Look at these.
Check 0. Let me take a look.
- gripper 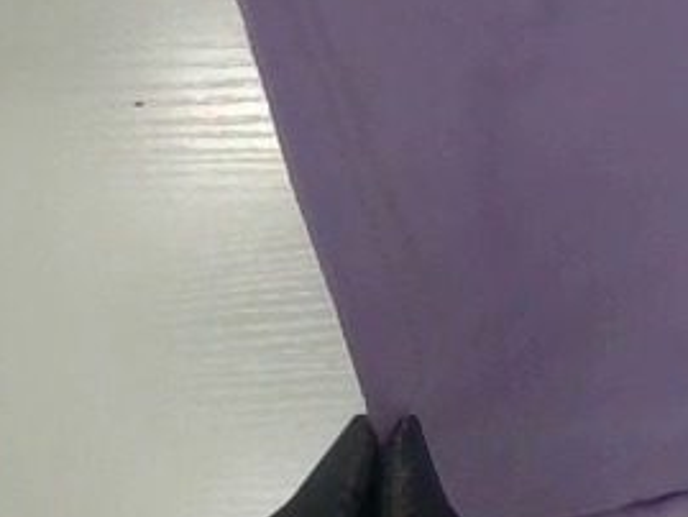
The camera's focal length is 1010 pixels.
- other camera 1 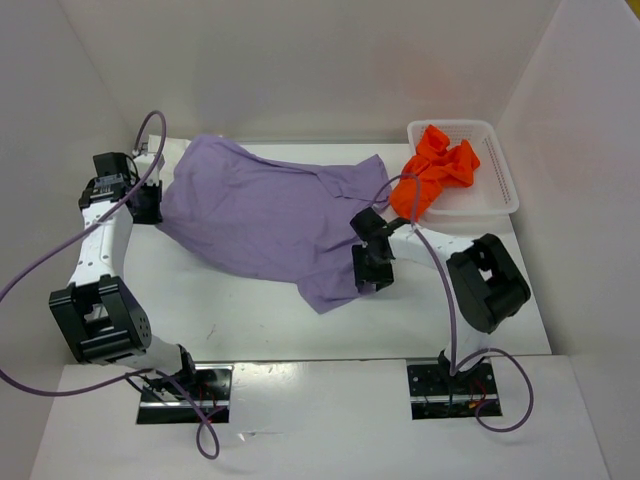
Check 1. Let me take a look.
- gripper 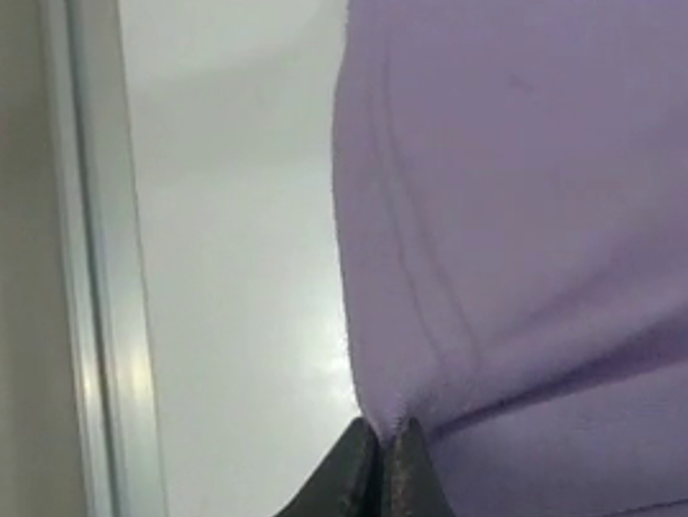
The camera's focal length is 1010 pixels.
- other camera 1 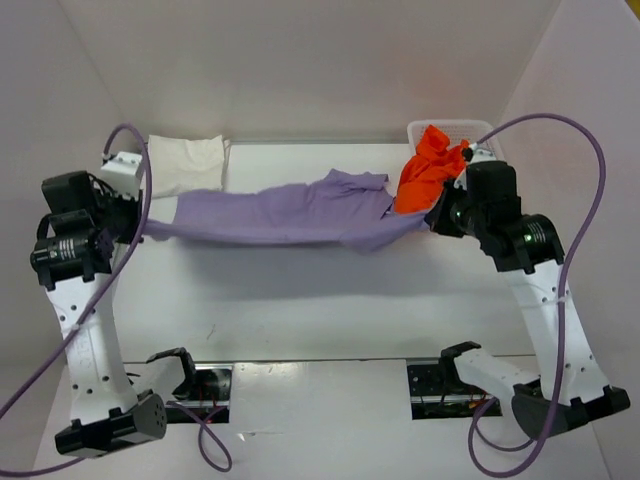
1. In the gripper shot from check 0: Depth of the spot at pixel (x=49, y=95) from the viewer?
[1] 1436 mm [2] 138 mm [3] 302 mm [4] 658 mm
3
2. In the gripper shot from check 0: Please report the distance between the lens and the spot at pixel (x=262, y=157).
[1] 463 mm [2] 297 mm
2
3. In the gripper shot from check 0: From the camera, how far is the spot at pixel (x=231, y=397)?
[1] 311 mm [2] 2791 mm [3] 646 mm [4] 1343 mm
1
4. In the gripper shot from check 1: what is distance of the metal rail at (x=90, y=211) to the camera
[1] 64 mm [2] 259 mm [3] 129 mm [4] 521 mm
4
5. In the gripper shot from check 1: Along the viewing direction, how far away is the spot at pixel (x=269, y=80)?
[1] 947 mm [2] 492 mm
2
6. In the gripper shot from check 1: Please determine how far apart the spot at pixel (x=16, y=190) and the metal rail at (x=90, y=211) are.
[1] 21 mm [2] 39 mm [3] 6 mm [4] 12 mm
2
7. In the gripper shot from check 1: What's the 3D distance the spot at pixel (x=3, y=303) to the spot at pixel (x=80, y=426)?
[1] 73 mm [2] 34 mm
1
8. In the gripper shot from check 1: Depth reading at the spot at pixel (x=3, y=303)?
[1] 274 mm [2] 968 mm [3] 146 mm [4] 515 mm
4
